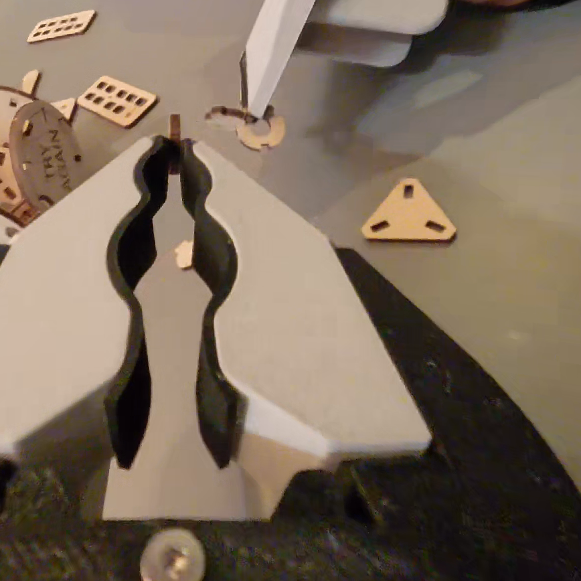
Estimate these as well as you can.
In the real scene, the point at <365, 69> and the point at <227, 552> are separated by 23.0 cm, point to point.
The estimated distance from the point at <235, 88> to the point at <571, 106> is 14.2 cm.
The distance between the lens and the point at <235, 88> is 26.2 cm.
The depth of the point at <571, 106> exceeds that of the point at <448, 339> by 12.2 cm.
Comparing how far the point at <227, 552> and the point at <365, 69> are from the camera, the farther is the point at <365, 69>.
